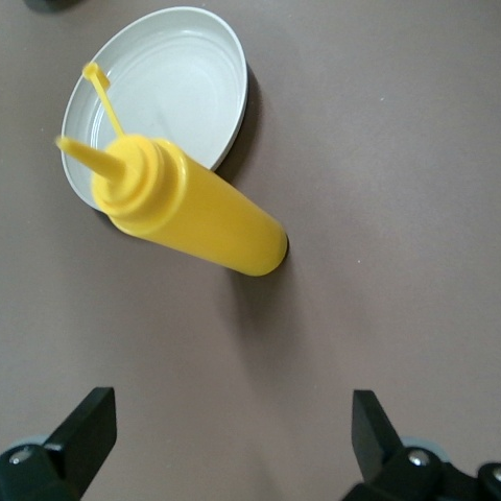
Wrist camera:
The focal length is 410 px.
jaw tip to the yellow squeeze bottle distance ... 90 mm
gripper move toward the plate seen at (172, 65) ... Left by 73 mm, up by 209 mm, forward by 241 mm
